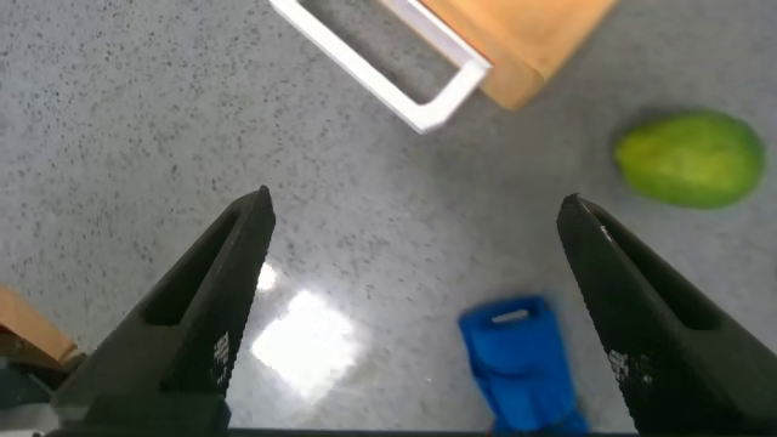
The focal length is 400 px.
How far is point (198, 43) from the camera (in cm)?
29.7
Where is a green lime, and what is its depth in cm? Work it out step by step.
Position in the image: (688, 157)
Edge pixels: (690, 113), (690, 206)
Apparent span = 206 - 113 = 93 px
True span ≈ 5.9 cm
Depth = focal length · true span / apparent span = 400 · 5.9 / 93 = 25.4 cm
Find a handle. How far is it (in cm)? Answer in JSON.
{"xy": [427, 115], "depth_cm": 25.2}
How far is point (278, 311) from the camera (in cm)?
30.2
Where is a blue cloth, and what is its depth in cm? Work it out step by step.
Position in the image: (514, 346)
Edge pixels: (480, 385), (566, 359)
Apparent span = √((566 - 480)² + (385 - 359)²) = 90 px
True span ≈ 5.9 cm
Depth = focal length · true span / apparent span = 400 · 5.9 / 90 = 26.2 cm
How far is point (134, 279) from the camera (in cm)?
30.4
